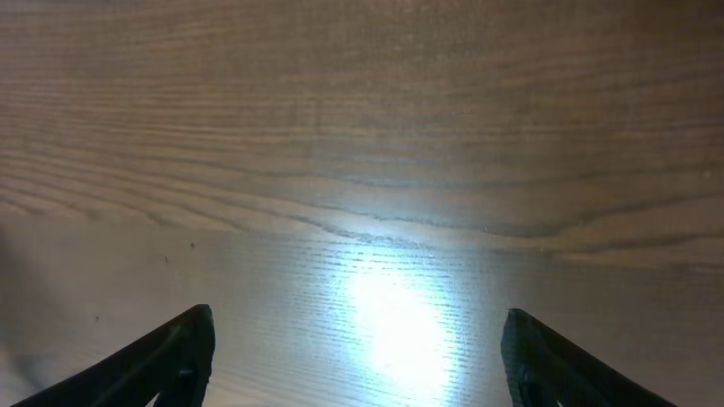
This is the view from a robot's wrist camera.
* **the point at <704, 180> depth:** 21.2 centimetres
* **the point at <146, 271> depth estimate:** 36.4 centimetres
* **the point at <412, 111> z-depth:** 25.1 centimetres
